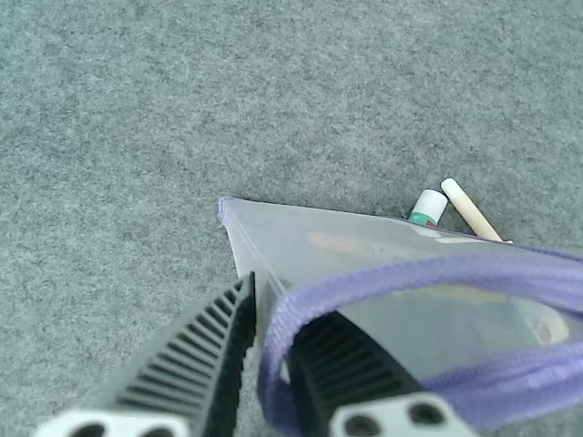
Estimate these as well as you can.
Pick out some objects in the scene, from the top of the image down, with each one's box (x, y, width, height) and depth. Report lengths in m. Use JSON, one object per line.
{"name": "beige marker pen", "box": [441, 178, 62, 63], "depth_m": 0.309}
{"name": "white and green glue stick", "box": [408, 189, 39, 38], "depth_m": 0.300}

